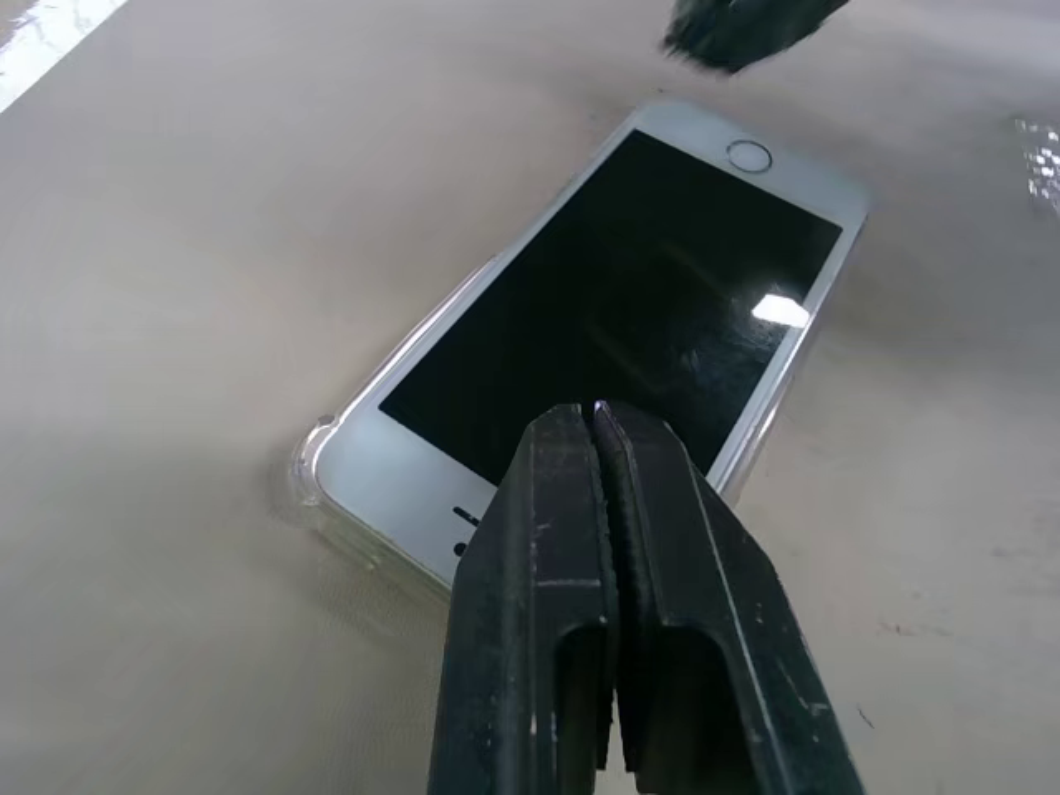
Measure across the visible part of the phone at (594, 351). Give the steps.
Real span ≈ 5.9 cm
Edge pixels: (499, 255), (731, 489)
Span in the image = sqrt((731 - 499)^2 + (489 - 255)^2) = 330 px
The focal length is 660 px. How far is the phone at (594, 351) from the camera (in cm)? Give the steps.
Depth = focal length * real span / span in the image = 660 * 5.9 / 330 = 11.8 cm
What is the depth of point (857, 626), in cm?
10.0
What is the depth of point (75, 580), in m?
0.092
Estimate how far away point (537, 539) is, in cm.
6.4
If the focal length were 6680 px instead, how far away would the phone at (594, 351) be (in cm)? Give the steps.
Depth = focal length * real span / span in the image = 6680 * 5.9 / 330 = 119.4 cm
